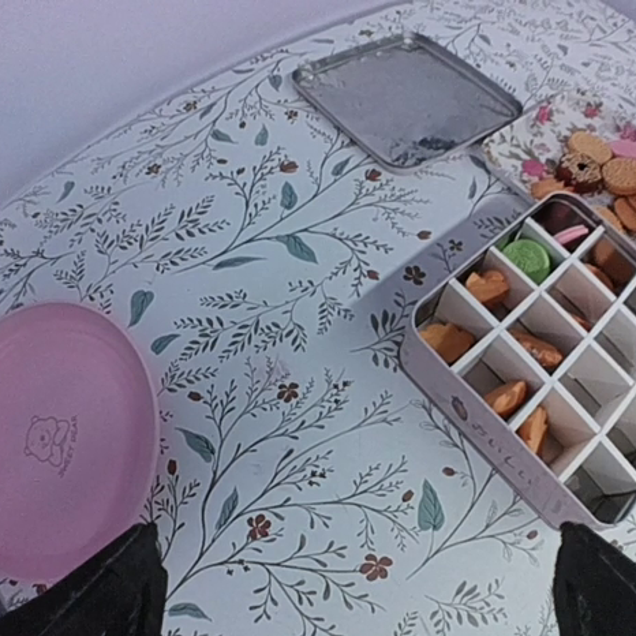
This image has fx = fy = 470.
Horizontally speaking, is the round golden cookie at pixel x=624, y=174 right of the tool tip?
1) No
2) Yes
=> 2) Yes
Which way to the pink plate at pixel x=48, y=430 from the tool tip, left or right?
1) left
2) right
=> 1) left
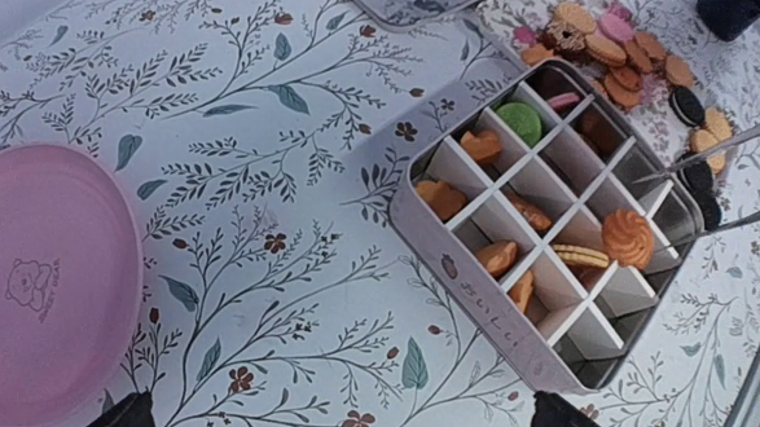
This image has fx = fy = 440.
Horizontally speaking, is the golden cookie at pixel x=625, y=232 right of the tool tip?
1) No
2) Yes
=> 2) Yes
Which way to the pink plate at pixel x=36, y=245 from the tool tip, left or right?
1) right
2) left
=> 2) left
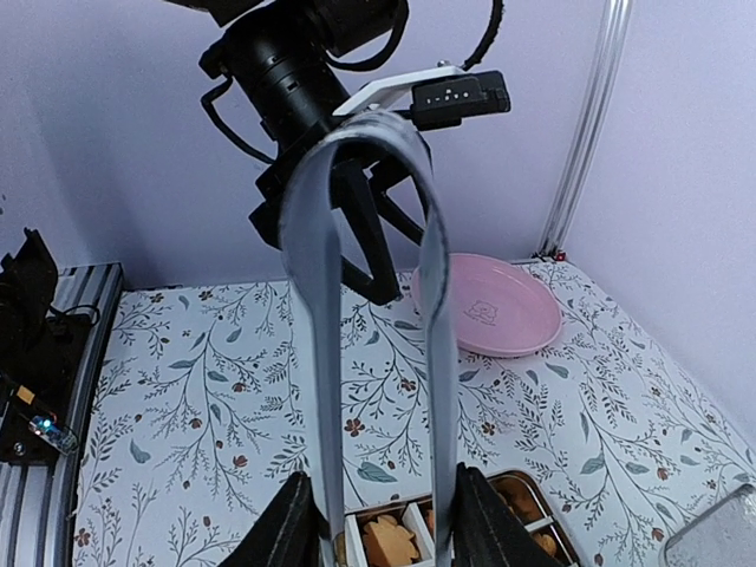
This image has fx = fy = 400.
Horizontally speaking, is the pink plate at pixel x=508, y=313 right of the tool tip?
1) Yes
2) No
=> 1) Yes
